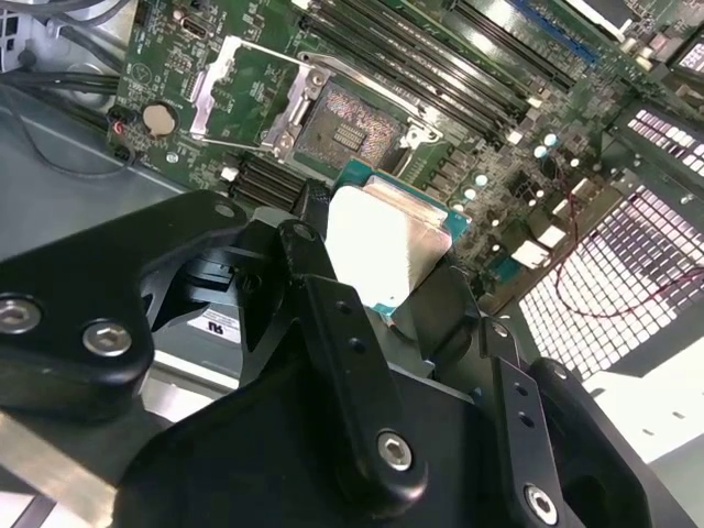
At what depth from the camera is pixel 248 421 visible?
64 millimetres

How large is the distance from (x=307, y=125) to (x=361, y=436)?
9.80 inches

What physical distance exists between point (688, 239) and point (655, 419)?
0.383 m

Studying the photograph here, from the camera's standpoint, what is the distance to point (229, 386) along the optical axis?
0.688 feet

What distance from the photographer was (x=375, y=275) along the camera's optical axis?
0.500 feet

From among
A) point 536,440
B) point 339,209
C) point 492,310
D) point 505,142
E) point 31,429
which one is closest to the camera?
point 31,429

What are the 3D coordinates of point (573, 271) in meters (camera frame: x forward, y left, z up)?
(0.284, -0.146, -0.006)

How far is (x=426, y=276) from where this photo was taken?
0.500 ft

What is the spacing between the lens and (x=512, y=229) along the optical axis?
319 millimetres

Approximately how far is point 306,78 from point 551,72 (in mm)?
145

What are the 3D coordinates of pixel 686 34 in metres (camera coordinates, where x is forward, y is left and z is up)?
(0.250, -0.195, 0.132)

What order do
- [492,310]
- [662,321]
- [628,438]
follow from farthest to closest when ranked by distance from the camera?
[628,438], [492,310], [662,321]

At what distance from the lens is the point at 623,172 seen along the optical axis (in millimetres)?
271

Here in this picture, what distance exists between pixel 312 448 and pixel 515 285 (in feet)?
0.968

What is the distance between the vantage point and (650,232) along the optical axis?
24.4 centimetres

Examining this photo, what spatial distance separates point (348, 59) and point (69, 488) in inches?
10.12

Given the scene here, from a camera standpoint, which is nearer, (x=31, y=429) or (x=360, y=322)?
(x=31, y=429)

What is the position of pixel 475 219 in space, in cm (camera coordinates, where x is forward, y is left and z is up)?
(32.3, -9.3, 3.1)

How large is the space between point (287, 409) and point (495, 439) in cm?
3.8

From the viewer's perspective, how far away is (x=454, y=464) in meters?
0.074

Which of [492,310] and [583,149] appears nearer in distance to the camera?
[583,149]

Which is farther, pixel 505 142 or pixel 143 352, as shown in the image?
pixel 505 142

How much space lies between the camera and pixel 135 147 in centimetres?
29.7
